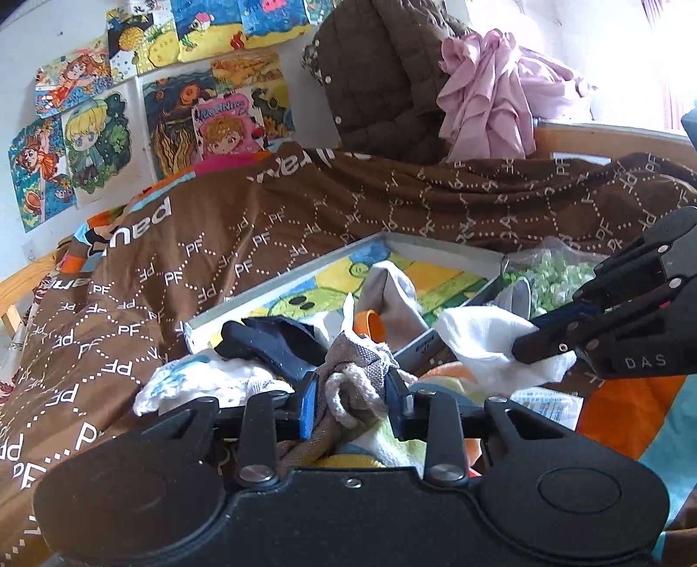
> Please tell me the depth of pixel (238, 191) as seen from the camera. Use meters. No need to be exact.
It's 0.62 m away.
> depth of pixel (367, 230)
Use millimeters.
Pixel (367, 230) sits about 579 mm away.
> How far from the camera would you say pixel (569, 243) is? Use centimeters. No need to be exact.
Close to 36 cm.
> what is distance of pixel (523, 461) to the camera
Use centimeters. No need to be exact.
It's roughly 6 cm from the lens.
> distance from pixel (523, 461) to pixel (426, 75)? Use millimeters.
That's roughly 869 mm.
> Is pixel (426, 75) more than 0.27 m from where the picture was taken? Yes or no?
Yes.
